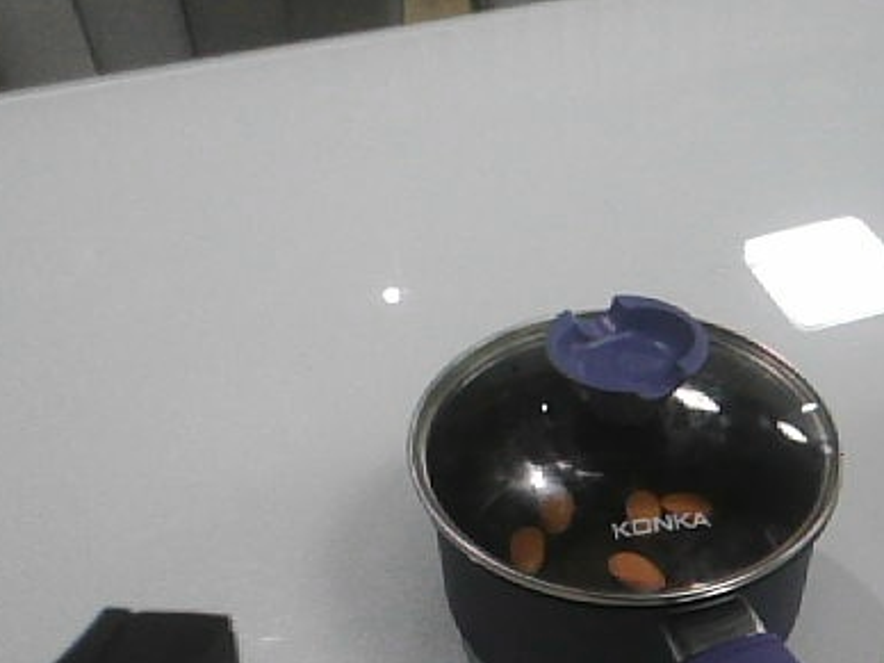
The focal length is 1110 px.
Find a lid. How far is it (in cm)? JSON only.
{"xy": [655, 493], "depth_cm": 40.6}
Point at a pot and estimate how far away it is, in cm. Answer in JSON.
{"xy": [707, 481], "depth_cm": 41.3}
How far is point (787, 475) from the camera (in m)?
0.425
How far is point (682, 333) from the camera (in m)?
0.422
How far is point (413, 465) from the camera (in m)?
0.426
